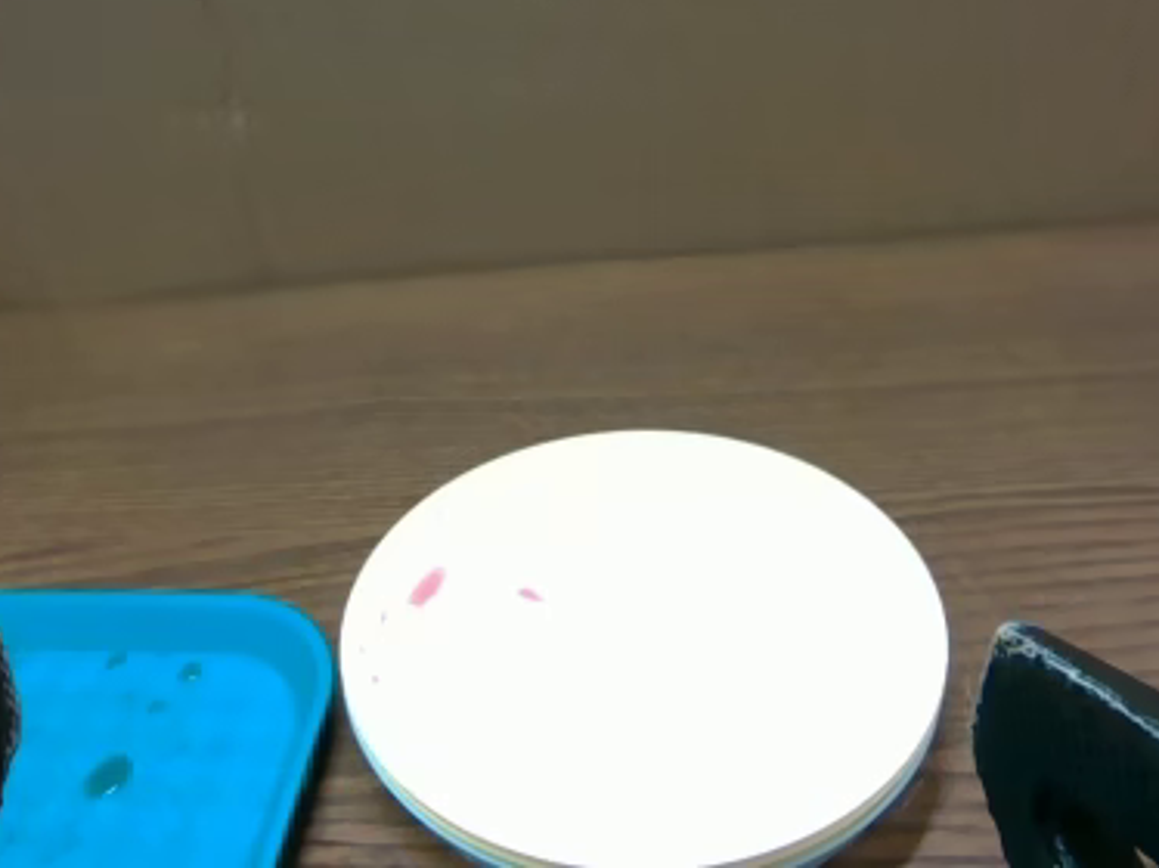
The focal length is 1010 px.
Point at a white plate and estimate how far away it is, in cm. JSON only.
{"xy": [646, 621], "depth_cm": 33.0}
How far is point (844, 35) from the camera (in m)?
0.54
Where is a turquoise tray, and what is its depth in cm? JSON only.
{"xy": [171, 680], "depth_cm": 33.9}
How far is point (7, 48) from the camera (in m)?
0.57
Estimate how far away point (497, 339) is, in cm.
54.3
